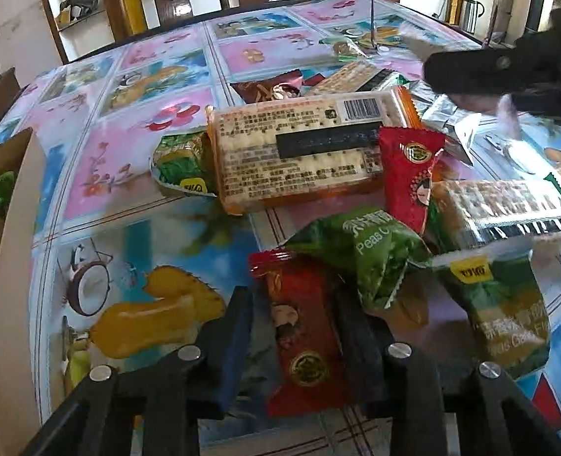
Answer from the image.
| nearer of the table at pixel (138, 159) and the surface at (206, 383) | The surface at (206, 383). |
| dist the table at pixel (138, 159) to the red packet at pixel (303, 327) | 0.18 m. |
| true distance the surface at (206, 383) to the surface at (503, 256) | 0.13 m. |
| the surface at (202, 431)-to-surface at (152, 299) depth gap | 0.04 m. |
